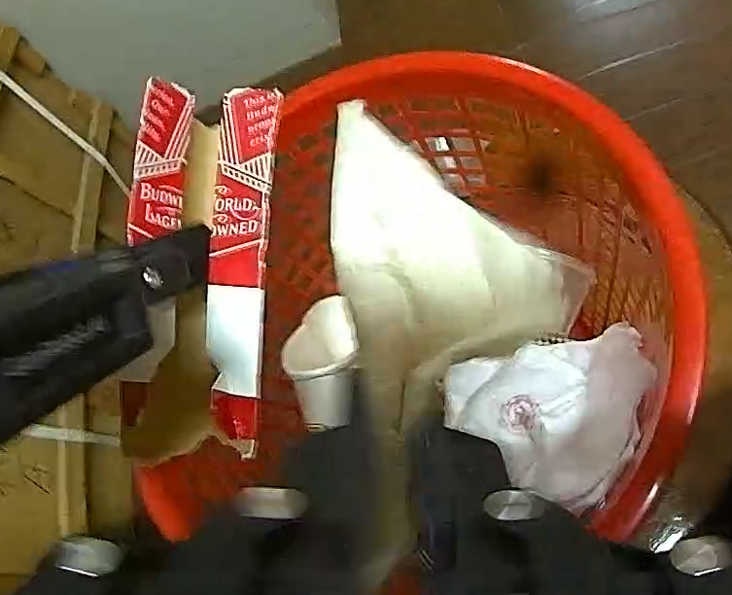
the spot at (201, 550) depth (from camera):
75 millimetres.
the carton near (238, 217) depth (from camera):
163 millimetres.
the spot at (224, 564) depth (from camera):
72 millimetres.
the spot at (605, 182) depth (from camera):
193 millimetres.
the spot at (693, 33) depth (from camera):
792 millimetres.
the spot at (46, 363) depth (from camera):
81 millimetres.
